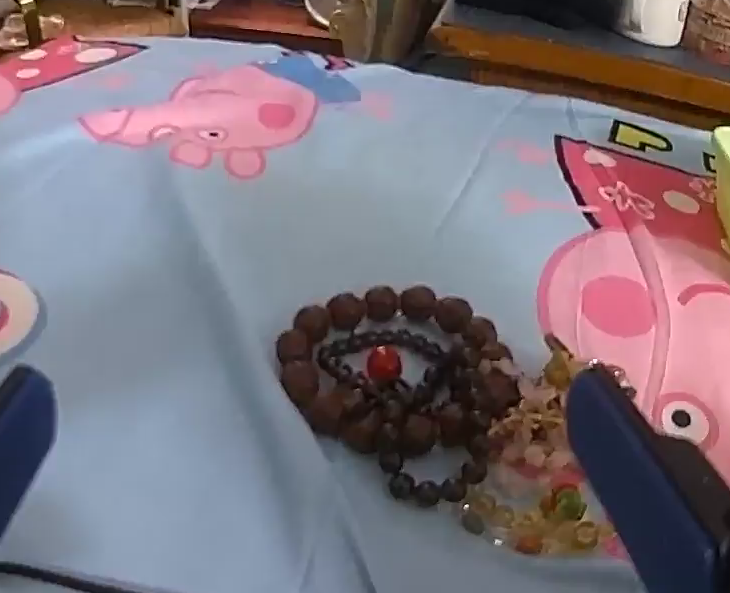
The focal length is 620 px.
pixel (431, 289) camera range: 301mm.
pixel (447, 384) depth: 246mm.
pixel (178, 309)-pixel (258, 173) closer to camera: Pixel (178, 309).
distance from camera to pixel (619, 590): 185mm.
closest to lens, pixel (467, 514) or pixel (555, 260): Pixel (467, 514).
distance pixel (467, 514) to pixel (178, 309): 155mm.
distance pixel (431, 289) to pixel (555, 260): 77mm.
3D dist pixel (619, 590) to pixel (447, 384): 108mm.
